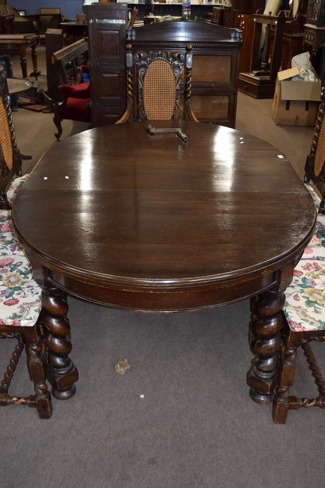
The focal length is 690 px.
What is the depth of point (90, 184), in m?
3.091
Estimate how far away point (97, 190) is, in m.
3.043
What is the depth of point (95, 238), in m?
2.681
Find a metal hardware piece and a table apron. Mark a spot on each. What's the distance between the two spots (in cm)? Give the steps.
Metal hardware piece: pixel (168, 131), depth ≈ 380.7 cm
Table apron: pixel (165, 294), depth ≈ 255.3 cm
Offset in the image plane ≈ 80.0 cm
Depth offset = 380.7 - 255.3 = 125.4 cm
Distance = √(offset in the image plane² + depth offset²) = √(80.0² + 125.4²) = 148.7 cm
